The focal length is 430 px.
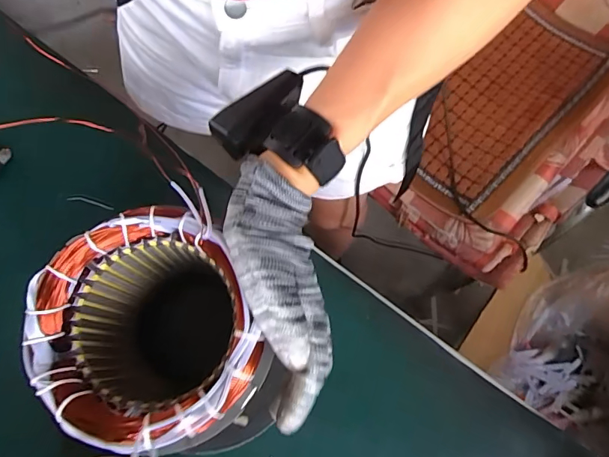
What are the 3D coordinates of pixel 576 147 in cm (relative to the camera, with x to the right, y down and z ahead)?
(42.8, -12.9, 70.6)

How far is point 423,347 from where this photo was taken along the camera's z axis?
16.54 inches

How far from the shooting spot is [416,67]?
10.06 inches

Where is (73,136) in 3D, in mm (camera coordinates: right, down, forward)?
(-273, -108, 490)

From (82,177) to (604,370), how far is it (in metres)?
1.080

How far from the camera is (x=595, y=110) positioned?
72.2cm

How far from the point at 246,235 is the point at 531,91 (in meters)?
0.675

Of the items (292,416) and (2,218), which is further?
(2,218)

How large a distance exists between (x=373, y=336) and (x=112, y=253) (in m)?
0.258

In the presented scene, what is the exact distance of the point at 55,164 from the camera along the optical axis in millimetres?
474

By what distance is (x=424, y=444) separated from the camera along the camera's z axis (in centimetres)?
40.3

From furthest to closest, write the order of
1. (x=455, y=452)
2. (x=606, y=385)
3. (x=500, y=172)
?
(x=606, y=385), (x=500, y=172), (x=455, y=452)

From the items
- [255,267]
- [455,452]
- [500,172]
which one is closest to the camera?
[255,267]

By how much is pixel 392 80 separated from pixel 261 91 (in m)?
0.092

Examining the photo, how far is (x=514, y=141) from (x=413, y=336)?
441 mm

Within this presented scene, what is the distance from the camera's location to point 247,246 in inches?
9.62

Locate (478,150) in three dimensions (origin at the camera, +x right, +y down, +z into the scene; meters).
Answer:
(0.281, -0.126, 0.718)

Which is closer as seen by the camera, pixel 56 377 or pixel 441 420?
pixel 56 377

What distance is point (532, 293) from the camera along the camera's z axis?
849mm

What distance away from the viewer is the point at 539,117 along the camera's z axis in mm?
712

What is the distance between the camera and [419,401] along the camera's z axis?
0.413m

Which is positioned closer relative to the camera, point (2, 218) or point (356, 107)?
point (356, 107)

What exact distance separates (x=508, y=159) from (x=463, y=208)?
115 mm
